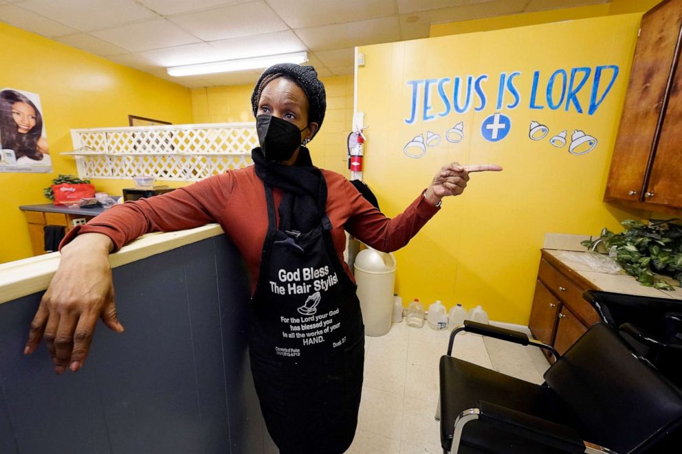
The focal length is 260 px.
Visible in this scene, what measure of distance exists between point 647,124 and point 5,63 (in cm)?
535

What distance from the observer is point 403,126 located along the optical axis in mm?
2168

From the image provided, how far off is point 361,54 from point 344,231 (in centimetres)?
189

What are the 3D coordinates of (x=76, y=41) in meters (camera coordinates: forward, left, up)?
(3.02, 3.02, 2.12)

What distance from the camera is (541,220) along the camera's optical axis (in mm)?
2033

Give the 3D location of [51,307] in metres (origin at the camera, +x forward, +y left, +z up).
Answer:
(0.39, 0.43, -0.12)

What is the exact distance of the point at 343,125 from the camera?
13.9 feet

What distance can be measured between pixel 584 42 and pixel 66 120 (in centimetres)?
507

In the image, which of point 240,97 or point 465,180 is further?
point 240,97

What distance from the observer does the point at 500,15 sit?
2.44 metres

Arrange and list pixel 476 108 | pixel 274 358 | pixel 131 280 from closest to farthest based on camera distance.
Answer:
pixel 131 280 → pixel 274 358 → pixel 476 108

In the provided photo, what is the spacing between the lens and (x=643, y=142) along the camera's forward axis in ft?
5.18

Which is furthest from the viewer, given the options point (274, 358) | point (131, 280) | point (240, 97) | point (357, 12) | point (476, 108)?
point (240, 97)

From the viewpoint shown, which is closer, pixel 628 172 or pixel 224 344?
pixel 224 344

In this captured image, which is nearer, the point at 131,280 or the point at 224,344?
the point at 131,280

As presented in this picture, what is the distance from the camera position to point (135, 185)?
10.3ft

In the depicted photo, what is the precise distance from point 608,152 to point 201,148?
3.54 meters

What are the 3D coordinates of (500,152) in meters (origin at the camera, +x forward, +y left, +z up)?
(2.02, -1.22, 0.57)

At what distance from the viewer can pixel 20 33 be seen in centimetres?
271

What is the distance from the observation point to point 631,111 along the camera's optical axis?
66.1 inches

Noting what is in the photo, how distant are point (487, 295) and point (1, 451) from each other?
2.56 metres

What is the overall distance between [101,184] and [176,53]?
192cm

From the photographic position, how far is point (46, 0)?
2.29 meters
